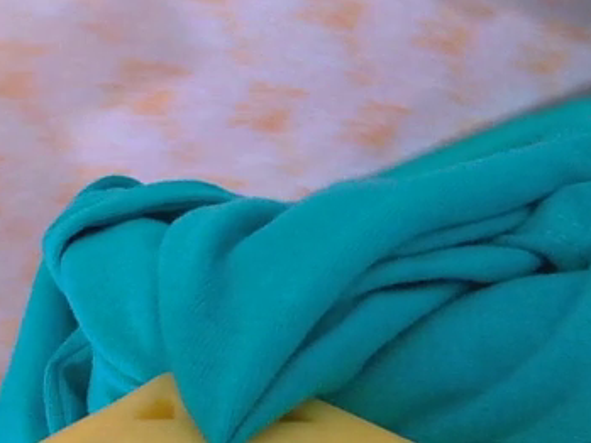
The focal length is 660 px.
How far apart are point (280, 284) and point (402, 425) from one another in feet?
0.090

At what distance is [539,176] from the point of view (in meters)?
0.107

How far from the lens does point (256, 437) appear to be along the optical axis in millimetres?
75

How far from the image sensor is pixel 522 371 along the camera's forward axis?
0.096m

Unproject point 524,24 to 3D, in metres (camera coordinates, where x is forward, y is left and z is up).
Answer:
(0.487, -0.166, 0.144)

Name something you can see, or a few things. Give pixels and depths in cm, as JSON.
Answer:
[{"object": "teal t-shirt", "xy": [442, 289], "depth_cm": 9.9}]

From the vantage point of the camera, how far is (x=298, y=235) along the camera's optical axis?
0.090 metres

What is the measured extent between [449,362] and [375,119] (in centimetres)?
43.4

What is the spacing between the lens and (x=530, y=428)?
0.097 metres

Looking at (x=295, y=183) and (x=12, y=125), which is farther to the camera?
(x=295, y=183)

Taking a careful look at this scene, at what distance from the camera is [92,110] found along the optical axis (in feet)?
1.414

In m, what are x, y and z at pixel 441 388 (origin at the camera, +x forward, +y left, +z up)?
(0.094, -0.019, -0.022)

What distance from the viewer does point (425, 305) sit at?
9.6 cm

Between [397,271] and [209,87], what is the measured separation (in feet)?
1.221

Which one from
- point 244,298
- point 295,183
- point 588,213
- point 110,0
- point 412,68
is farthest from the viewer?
point 295,183

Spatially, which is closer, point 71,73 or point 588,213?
point 588,213

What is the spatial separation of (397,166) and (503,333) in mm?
473

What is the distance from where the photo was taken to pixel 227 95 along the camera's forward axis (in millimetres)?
455
